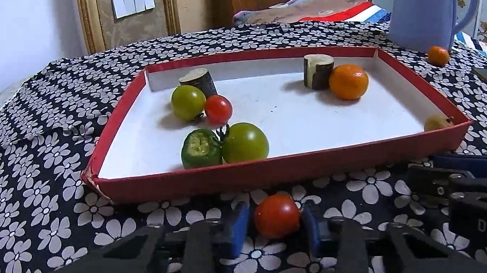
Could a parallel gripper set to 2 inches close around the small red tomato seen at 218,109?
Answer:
Yes
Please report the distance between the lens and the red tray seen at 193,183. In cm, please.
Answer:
16.6
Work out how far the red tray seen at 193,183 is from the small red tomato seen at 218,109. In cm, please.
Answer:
9.3
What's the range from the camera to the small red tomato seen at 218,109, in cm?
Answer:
23.9
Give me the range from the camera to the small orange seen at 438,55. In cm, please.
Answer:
40.1
